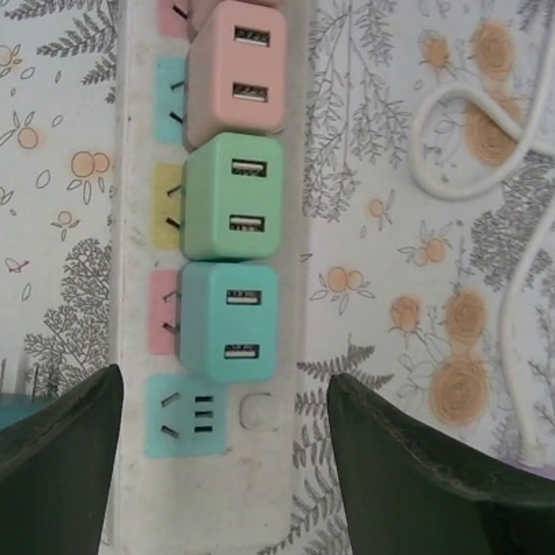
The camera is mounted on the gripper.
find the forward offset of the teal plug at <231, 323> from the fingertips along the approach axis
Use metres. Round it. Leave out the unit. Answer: 0.03
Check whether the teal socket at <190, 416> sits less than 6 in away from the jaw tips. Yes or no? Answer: yes
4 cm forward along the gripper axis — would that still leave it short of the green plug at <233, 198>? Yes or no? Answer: yes
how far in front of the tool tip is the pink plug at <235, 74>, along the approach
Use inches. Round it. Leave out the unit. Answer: 3
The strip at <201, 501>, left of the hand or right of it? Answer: left
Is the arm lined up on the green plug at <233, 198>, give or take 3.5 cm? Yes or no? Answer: yes
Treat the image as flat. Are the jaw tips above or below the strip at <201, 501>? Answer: above
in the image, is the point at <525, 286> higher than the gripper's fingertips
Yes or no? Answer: yes
